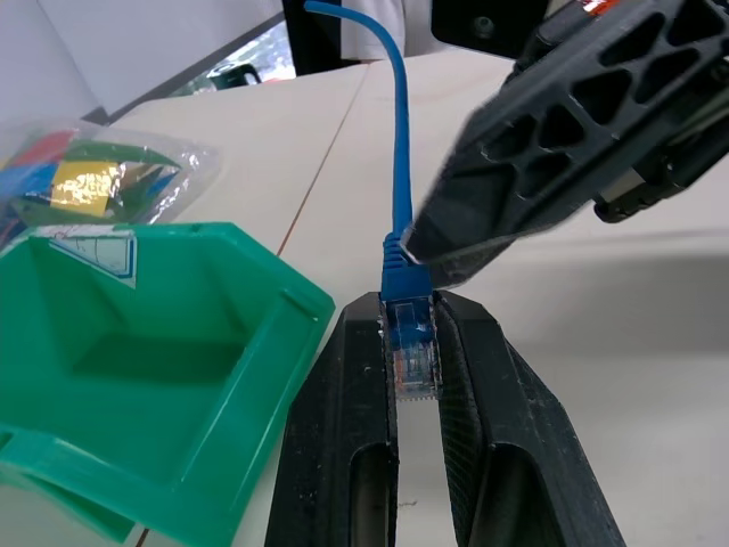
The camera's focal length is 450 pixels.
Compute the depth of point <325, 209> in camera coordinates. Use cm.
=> It's about 34.8 centimetres away.
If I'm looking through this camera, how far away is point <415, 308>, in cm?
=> Close to 9.0 centimetres.
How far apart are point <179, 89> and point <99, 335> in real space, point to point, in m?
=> Looks like 0.691 metres.
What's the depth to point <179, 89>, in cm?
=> 81.6 centimetres, roughly.
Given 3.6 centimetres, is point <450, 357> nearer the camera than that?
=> No.
